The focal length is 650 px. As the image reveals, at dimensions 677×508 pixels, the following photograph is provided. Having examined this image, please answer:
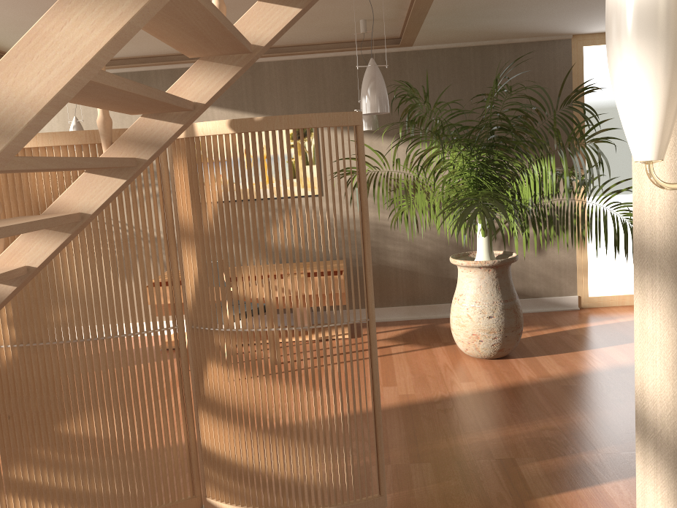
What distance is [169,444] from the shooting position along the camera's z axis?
2.61m

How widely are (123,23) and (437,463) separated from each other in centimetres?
255

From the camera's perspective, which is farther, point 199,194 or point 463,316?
point 463,316

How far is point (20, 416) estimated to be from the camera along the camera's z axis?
8.18 feet

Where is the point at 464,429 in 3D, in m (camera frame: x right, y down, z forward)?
(0.67, 0.94, 3.48)

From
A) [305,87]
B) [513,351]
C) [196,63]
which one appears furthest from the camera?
[305,87]

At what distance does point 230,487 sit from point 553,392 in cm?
217

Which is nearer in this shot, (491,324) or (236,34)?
(236,34)

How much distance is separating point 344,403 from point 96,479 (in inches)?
68.1

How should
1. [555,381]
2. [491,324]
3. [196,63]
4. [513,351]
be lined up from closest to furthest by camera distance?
1. [196,63]
2. [555,381]
3. [491,324]
4. [513,351]

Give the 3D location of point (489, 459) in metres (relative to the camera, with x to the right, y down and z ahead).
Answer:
(0.73, 0.99, 3.12)

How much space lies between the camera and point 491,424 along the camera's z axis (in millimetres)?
3518

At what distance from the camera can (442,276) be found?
5.85 m

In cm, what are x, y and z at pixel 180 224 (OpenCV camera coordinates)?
(-61, -11, 250)

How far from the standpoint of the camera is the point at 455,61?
18.3 ft

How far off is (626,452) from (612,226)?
3104mm

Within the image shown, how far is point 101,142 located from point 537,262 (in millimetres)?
4364

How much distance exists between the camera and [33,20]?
4.09 m

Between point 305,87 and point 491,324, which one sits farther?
point 305,87

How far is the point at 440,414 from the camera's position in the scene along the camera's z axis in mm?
3706

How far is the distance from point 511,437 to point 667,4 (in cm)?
284

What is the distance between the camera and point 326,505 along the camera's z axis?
8.30 feet

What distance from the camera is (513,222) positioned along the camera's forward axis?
14.4 feet
